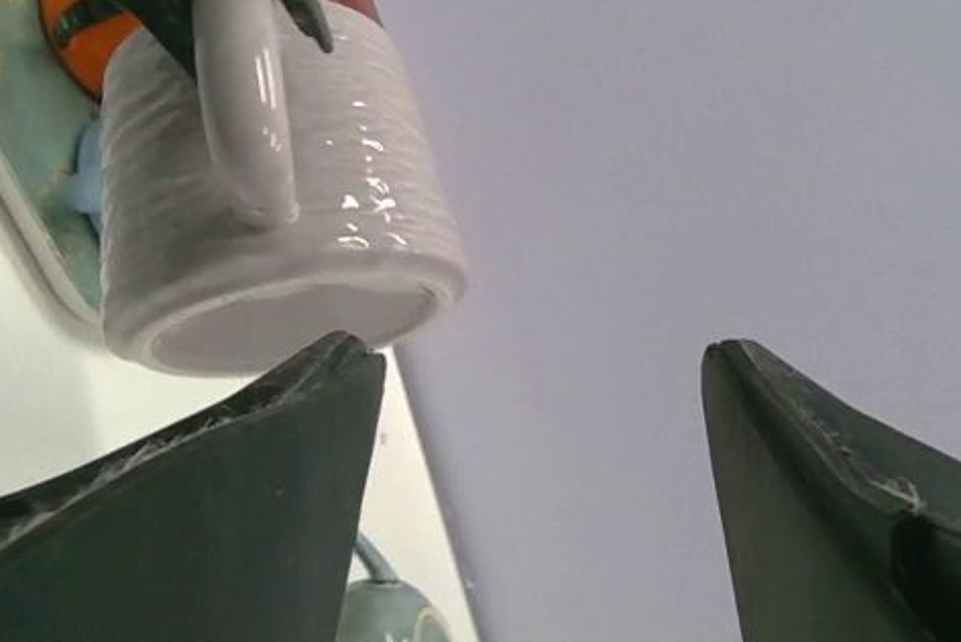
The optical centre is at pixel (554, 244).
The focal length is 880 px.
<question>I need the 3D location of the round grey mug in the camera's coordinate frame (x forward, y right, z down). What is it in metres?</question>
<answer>(0.190, -0.060, -0.005)</answer>
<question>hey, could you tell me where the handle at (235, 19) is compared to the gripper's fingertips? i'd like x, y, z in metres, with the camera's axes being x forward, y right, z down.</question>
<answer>(0.036, -0.065, -0.066)</answer>
